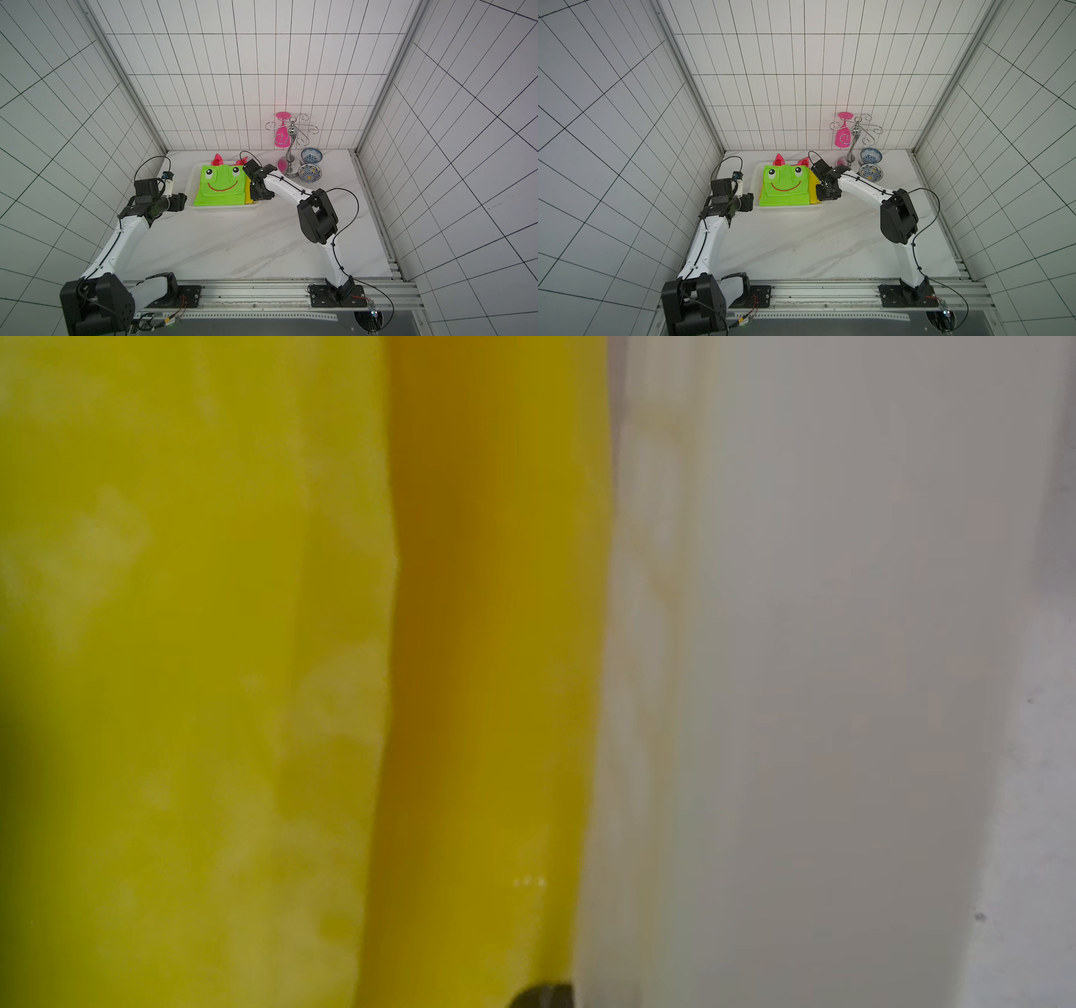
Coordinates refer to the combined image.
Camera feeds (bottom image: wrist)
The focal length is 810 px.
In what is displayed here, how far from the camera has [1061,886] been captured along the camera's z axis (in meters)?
0.142

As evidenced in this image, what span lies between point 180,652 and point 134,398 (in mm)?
32

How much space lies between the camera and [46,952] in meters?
0.139

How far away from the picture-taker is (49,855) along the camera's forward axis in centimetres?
13.5

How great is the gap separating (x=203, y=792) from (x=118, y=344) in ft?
0.189

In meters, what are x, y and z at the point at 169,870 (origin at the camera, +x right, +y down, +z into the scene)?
(-0.051, 0.025, 0.135)

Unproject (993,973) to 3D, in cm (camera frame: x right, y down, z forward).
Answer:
(9.0, 5.6, 15.1)

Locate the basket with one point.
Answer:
(829,473)

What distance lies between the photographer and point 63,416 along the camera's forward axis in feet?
0.372

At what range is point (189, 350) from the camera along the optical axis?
0.109 metres

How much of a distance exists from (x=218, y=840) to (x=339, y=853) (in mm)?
16

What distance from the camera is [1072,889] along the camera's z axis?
142mm

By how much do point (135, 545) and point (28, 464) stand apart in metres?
0.015

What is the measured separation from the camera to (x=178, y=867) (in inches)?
5.30

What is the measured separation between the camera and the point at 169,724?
127 mm
